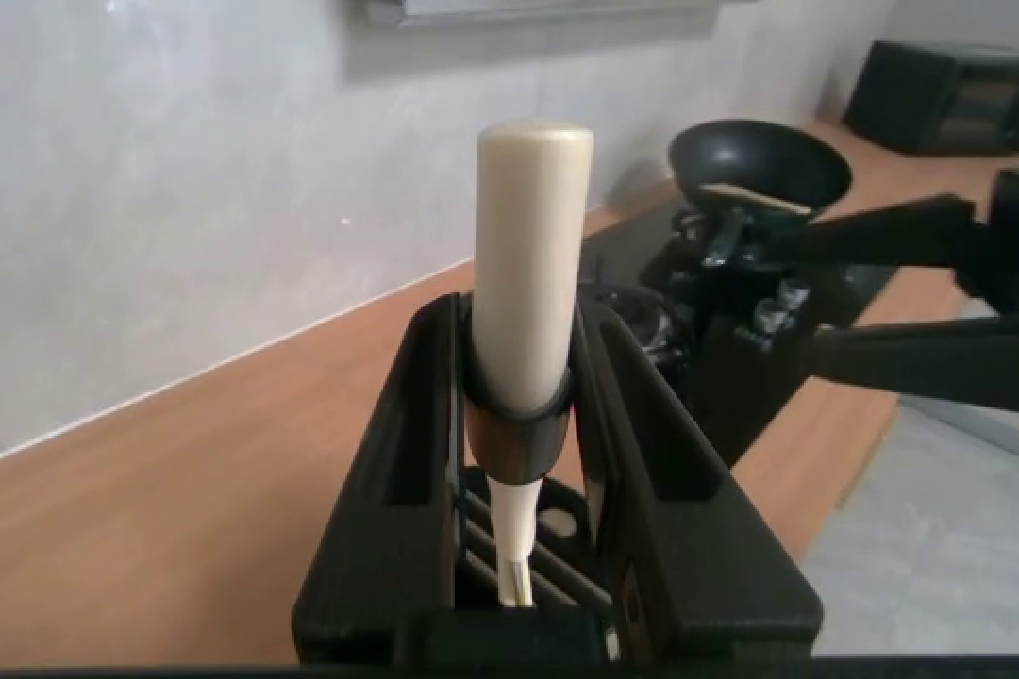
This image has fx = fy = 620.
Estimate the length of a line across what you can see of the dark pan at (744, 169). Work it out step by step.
Real span ≈ 27.4 cm
Edges: (669, 155), (847, 190)
Apparent span = √((847 − 669)² + (190 − 155)²) = 181 px
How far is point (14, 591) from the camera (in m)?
0.474
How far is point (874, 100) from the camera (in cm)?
151.8
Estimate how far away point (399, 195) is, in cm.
86.2
